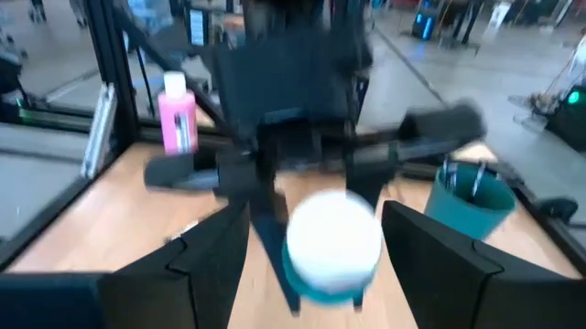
Question: To get the tool pointing straight at the teal cup near (472, 216), which way do I go and by how much?
Answer: Slide 182 mm to the right and 109 mm down.

Question: Work out how far left or right the lilac bottle is from the claw.
Answer: Close to 167 mm to the left.

Question: How much more forward travel do the fingers need to be level with the teal cup near (472, 216)?
Answer: 179 mm more.

Question: The lilac bottle: still ahead of the fingertips after they advance 400 mm in the direction they face? Reply YES or NO.
Answer: NO

